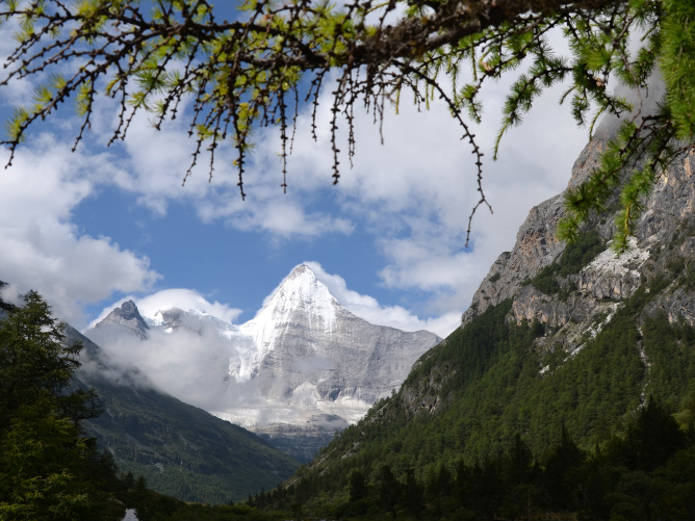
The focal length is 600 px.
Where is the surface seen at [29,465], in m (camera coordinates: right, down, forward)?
(-8.76, 5.63, 16.07)

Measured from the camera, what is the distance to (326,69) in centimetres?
348

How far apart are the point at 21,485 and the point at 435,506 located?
70.0 m

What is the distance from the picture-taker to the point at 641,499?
5491 centimetres

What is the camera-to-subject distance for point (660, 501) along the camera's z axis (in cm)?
5111

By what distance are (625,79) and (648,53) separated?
41 centimetres

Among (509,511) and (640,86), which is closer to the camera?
(640,86)

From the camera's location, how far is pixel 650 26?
422 cm

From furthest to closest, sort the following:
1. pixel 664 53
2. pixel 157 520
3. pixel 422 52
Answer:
pixel 157 520, pixel 664 53, pixel 422 52

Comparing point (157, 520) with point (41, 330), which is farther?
point (157, 520)

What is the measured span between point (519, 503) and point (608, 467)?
32.4ft

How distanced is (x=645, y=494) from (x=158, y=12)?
213 ft

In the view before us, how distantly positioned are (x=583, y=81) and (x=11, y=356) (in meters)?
22.8

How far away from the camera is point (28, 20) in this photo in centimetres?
315

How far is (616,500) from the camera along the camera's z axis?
53.6 metres

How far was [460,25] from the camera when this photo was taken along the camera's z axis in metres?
3.16

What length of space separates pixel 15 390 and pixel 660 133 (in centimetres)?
2429

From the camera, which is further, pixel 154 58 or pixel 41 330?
pixel 41 330

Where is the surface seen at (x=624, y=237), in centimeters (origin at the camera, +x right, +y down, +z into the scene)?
(198, -17, 440)

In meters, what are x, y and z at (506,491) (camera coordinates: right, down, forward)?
(17.76, 26.04, 69.24)

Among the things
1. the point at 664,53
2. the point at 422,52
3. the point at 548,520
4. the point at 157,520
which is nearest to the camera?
the point at 422,52

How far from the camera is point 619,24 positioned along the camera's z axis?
13.7 feet

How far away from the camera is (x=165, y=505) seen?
66567 millimetres
